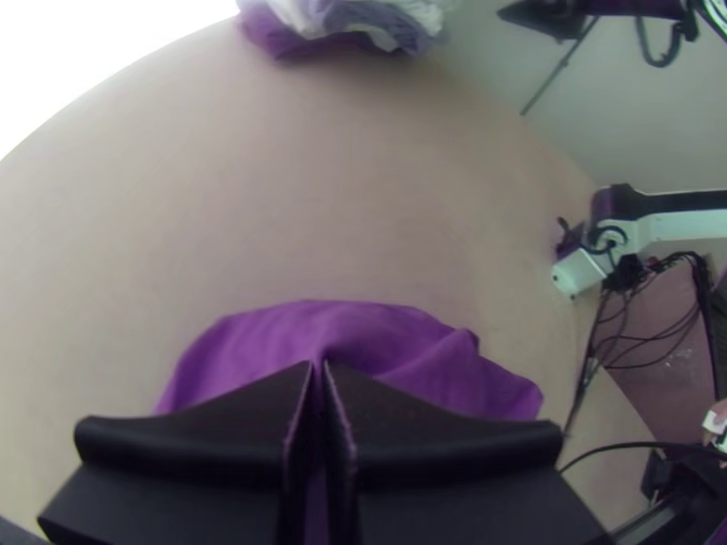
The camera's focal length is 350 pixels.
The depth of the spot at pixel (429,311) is 33.6 cm.
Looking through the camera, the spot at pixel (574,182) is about 53.5 cm away.
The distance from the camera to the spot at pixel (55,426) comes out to 18.4 cm.
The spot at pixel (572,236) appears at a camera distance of 41.5 cm.
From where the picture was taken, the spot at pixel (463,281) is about 36.4 cm away.
